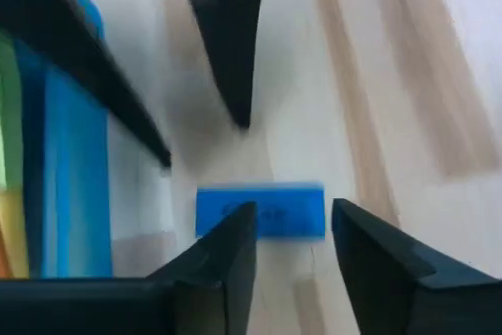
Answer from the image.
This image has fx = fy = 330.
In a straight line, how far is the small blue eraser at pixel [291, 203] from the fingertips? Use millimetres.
15 mm
